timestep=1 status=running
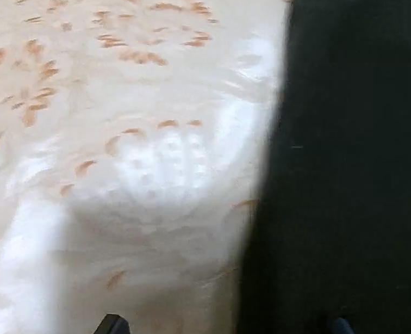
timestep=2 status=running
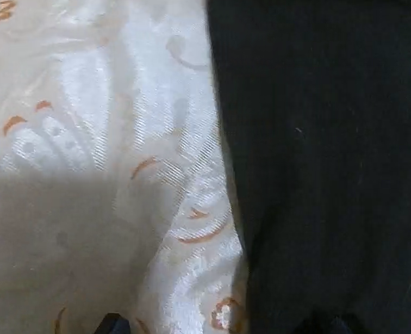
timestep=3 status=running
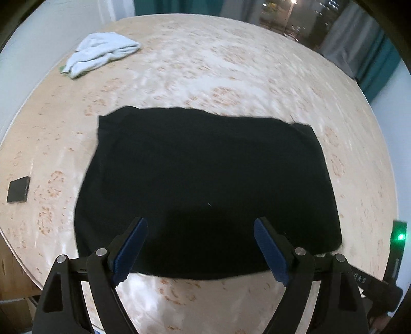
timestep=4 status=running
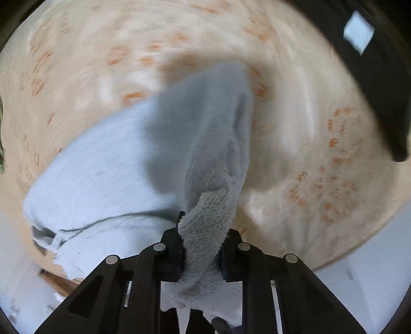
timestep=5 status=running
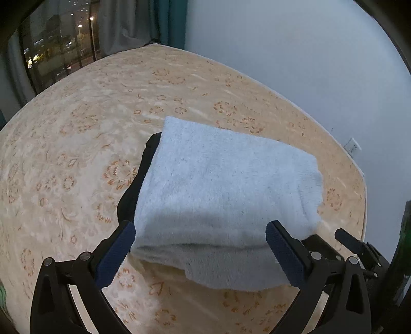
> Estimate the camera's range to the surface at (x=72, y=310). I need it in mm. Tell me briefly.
About 42 mm from the camera.
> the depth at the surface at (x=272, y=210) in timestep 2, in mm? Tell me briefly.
126 mm from the camera.
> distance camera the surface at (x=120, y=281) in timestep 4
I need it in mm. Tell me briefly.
Close to 57 mm.
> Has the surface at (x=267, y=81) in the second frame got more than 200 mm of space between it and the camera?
no
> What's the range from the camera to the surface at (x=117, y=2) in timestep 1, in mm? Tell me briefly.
Around 217 mm.
